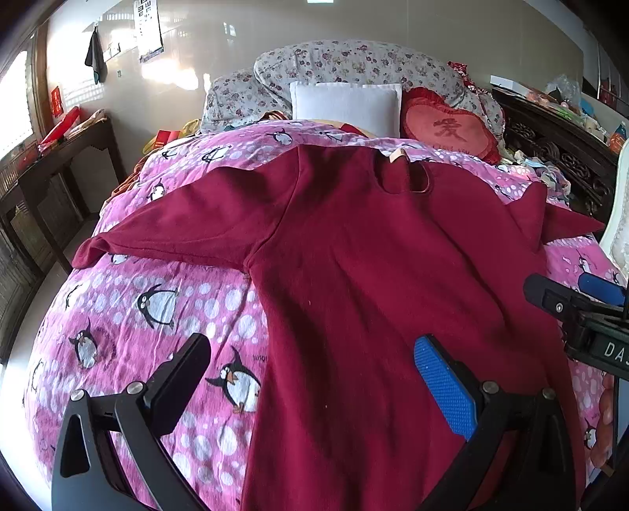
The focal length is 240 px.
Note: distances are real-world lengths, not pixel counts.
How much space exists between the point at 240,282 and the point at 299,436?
16.6cm

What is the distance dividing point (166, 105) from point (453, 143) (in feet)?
4.976

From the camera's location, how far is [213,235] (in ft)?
0.861

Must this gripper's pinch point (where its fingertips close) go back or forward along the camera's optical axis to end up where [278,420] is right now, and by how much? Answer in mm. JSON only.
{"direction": "forward", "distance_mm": 21}

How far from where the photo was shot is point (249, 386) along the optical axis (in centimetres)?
17.8

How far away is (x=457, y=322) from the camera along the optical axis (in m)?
0.178

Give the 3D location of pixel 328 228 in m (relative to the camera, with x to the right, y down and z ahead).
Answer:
(0.017, -0.039, 0.267)

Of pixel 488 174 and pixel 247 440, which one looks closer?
pixel 247 440

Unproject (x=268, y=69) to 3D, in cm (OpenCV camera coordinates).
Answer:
(-17.4, -77.0, 71.8)

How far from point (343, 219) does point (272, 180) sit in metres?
0.104

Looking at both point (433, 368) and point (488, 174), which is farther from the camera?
point (488, 174)

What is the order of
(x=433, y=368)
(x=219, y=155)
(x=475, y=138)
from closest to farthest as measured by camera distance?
(x=433, y=368) < (x=219, y=155) < (x=475, y=138)

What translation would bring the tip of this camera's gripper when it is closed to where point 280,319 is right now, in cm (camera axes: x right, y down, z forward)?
(-2.7, 1.1, 6.7)

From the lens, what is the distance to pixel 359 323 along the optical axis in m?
0.202

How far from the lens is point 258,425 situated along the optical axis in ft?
0.491

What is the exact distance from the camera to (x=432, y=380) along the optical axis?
8.8cm

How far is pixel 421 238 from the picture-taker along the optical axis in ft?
0.794

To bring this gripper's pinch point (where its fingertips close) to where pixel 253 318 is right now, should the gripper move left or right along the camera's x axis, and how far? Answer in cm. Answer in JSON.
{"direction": "left", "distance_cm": 5.6}

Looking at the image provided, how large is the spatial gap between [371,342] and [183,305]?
0.189 metres

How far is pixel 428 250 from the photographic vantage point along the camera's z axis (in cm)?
23.3

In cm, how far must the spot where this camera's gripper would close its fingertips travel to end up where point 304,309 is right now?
7.8

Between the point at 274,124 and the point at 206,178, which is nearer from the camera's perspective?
the point at 206,178

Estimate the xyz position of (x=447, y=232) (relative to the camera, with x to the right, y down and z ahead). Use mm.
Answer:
(157, -36, 249)

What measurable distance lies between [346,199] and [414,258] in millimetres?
114

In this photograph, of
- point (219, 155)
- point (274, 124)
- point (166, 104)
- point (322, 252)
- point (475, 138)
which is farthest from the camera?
point (166, 104)

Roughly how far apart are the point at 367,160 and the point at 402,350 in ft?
0.851

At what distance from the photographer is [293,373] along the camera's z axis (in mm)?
172
